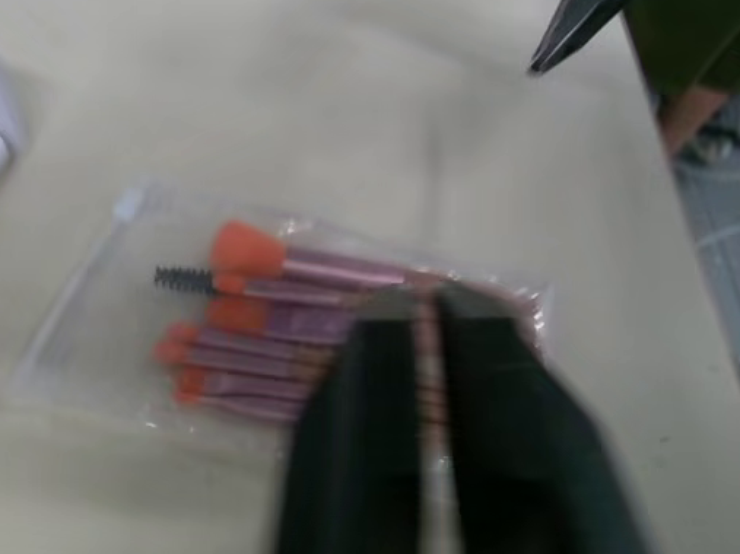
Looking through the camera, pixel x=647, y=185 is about 25.0 cm away.
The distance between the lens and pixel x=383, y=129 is 24.6 cm.
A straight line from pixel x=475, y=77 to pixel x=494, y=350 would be 23.6 cm long.
